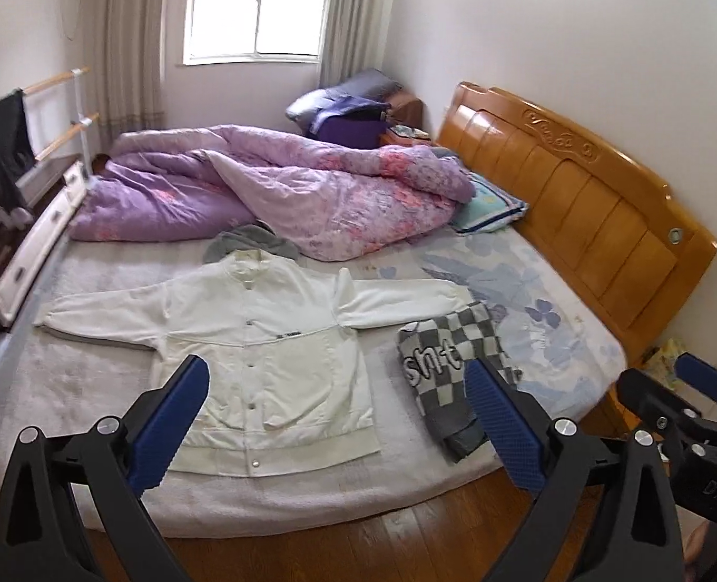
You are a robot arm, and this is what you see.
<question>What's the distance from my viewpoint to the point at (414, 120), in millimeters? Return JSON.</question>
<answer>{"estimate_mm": 2466}</answer>
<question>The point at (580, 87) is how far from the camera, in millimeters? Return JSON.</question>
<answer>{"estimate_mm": 1051}</answer>
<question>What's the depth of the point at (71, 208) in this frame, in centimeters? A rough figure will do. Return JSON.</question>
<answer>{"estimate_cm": 163}</answer>
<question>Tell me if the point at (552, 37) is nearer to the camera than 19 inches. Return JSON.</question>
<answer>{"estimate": false}</answer>
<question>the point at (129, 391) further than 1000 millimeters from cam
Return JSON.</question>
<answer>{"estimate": false}</answer>
